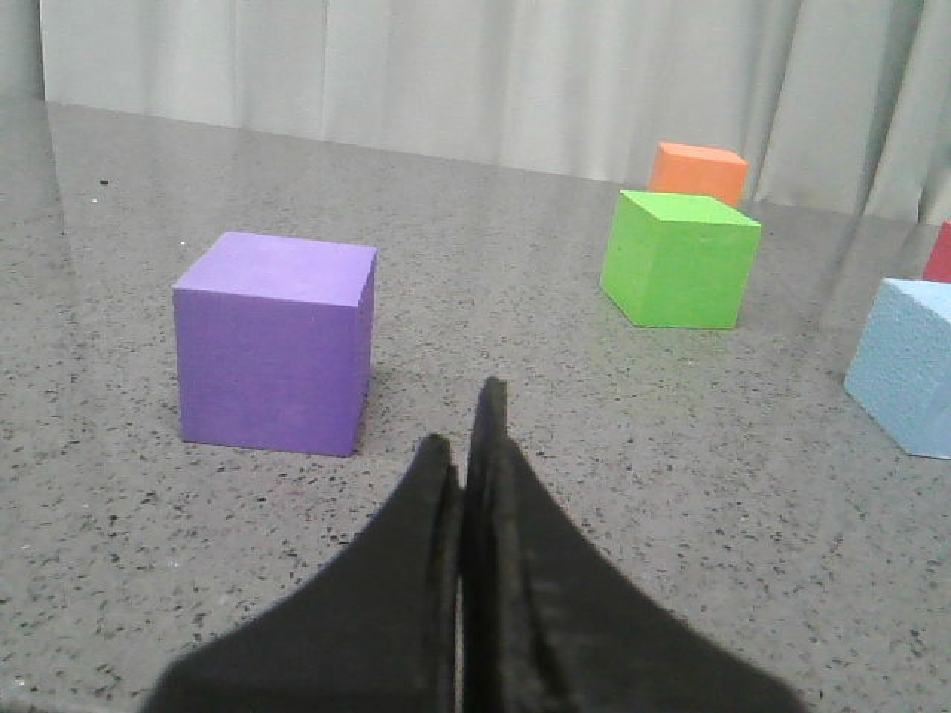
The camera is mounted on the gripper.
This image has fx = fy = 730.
1. What gripper opening do I need for the green cube at <679, 259>?
0.08 m wide.
2. Can you measure the orange cube at <699, 171> to the purple cube at <277, 342>?
0.43 m or so.
3. Camera distance of the green cube at <679, 259>?
Estimated at 0.39 m.
